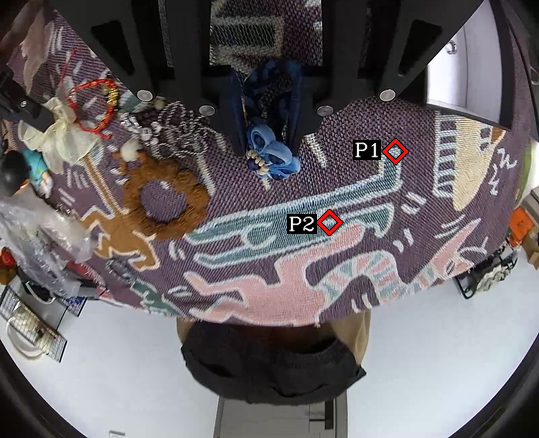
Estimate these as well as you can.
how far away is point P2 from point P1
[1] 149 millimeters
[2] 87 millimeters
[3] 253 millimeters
2
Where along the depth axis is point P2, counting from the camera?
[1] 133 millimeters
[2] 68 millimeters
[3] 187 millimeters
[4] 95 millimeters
3
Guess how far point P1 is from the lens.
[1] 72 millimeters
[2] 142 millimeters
2
